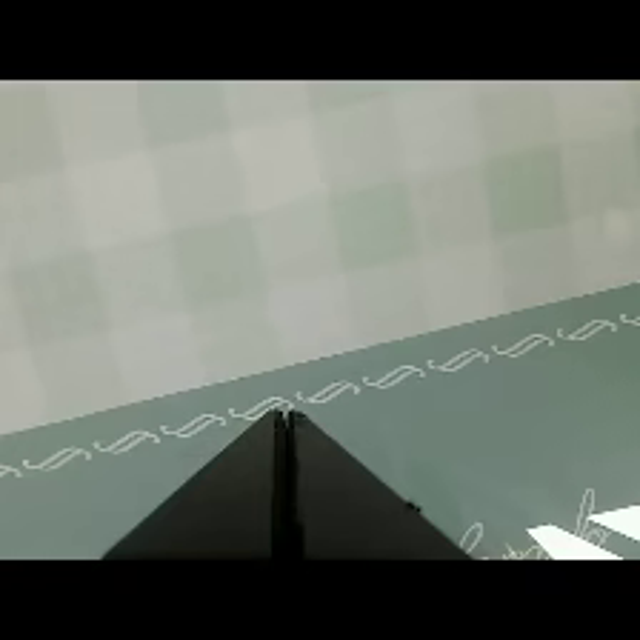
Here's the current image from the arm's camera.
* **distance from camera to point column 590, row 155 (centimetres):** 34
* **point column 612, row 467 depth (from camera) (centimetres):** 37
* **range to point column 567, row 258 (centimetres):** 35
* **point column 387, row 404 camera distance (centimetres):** 36
